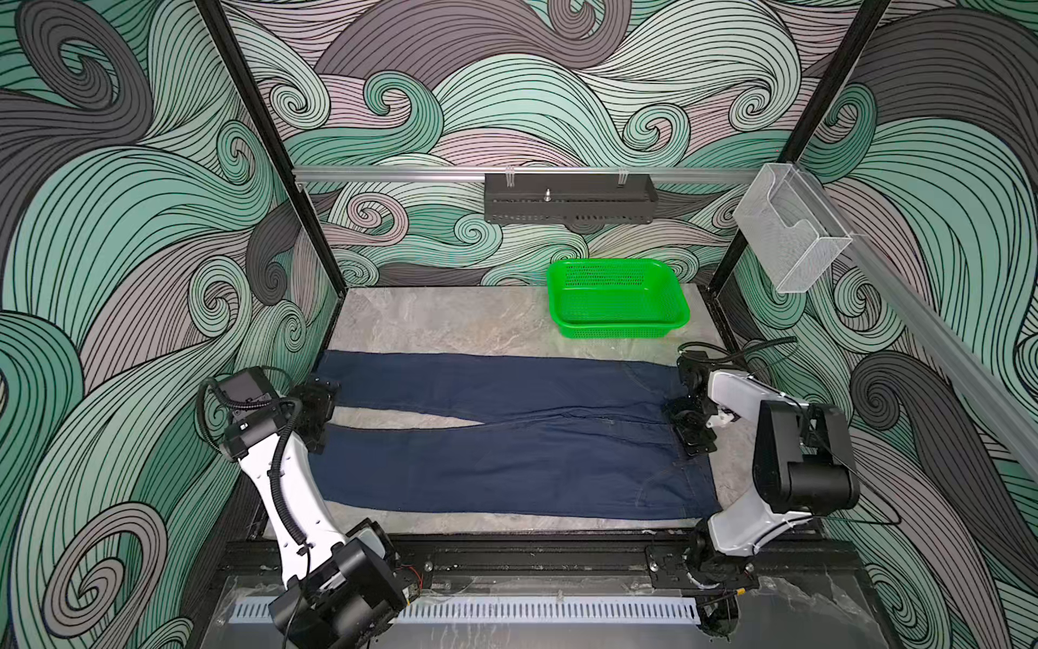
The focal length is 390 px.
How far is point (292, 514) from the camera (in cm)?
42.5
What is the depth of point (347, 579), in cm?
38.6
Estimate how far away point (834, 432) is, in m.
0.483
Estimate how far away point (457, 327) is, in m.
1.154
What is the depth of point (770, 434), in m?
0.491
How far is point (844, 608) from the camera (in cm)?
69.7
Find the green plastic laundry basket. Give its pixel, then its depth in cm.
(588, 298), 122.0 cm
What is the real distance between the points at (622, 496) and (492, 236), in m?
0.758
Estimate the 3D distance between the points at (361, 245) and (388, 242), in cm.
8.5
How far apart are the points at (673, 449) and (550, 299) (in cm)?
48.7
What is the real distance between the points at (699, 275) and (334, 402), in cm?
113.0
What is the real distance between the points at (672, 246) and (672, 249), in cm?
1.0
